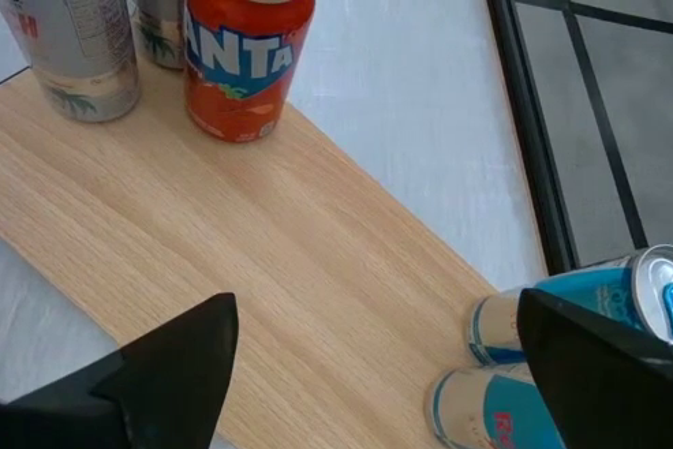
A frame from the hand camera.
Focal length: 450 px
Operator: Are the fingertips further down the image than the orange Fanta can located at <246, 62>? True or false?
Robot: True.
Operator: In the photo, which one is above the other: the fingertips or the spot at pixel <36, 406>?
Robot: In the photo, the fingertips are above the spot at pixel <36, 406>.
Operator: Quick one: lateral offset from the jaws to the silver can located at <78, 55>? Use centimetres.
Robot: For the silver can located at <78, 55>: 14.1cm to the left.
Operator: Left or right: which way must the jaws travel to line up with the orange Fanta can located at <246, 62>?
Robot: Left, that's it.
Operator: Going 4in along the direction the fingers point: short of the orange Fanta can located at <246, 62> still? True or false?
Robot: true
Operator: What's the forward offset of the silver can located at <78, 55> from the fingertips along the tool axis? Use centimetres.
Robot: Approx. 14.7cm.
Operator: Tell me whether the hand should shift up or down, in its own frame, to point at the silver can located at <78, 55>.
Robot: In the end effector's frame, the vertical direction toward the silver can located at <78, 55> is up.
